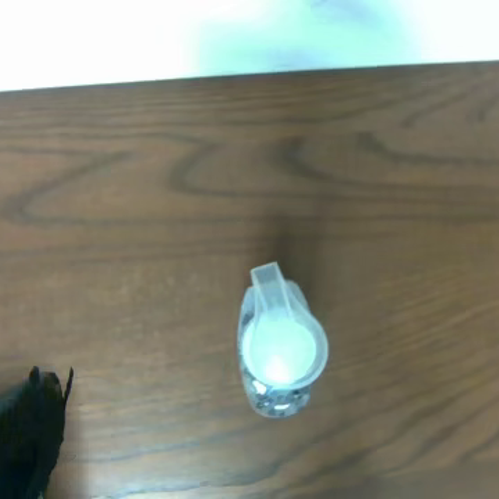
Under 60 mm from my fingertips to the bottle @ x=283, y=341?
no
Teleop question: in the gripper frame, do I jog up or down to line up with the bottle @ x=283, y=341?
down
